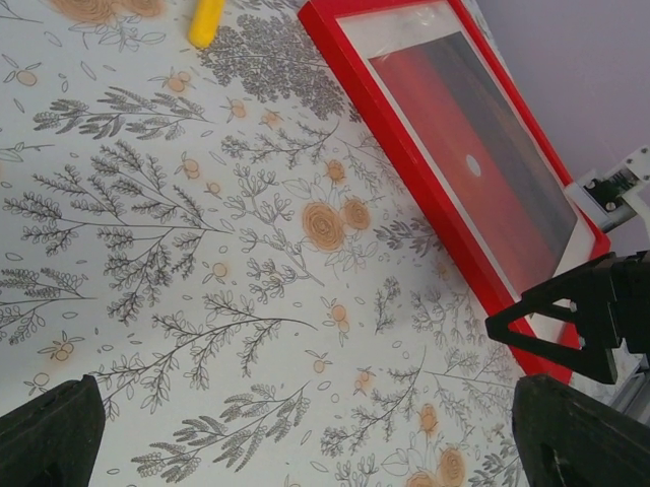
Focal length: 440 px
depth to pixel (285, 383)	26.5 cm.
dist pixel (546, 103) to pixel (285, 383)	65.6 cm.
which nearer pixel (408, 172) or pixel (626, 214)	Pixel (626, 214).
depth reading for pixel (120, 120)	25.3 cm.
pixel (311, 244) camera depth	31.6 cm.
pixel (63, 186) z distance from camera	22.0 cm.
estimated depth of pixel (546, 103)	71.1 cm.
